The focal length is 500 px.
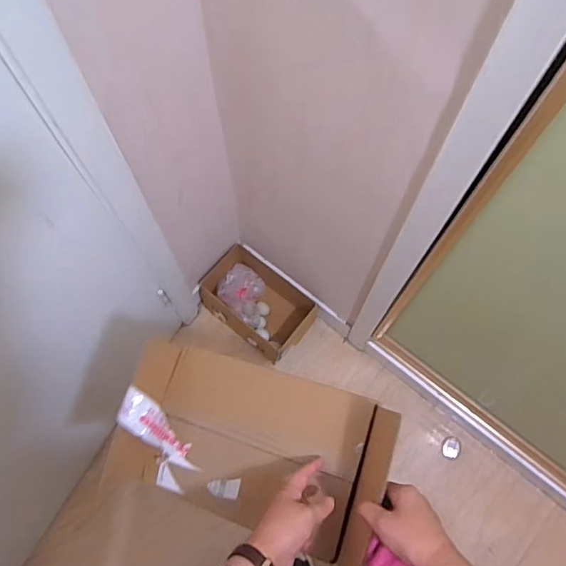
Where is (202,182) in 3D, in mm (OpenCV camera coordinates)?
(-170, -211, 1045)

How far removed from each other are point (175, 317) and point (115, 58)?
0.809 m

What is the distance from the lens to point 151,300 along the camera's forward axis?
1.141 m

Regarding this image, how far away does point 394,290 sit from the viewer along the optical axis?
1000mm

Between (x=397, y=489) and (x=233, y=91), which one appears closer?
(x=397, y=489)

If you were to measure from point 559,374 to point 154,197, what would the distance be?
3.248 feet

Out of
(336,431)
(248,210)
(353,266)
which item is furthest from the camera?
(248,210)

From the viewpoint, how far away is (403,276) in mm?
939

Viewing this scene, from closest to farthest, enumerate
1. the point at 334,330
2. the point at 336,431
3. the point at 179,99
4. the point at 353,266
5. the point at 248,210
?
the point at 336,431 < the point at 179,99 < the point at 353,266 < the point at 248,210 < the point at 334,330

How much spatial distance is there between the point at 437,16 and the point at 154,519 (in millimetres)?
1248

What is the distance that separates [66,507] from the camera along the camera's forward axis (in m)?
1.238

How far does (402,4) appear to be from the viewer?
1.702 feet

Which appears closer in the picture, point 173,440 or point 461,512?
point 173,440

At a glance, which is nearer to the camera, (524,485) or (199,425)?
(199,425)

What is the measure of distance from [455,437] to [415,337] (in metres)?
0.278

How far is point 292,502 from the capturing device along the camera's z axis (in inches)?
21.71

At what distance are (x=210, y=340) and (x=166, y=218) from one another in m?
0.539

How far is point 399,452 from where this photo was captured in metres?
1.326

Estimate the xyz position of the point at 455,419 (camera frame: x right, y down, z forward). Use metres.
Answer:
(0.450, 0.360, 1.319)

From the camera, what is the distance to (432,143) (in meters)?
0.626

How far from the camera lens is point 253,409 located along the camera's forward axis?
0.710 metres

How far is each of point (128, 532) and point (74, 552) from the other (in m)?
0.142

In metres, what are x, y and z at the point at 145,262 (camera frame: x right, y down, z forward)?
(-0.284, -0.042, 1.015)
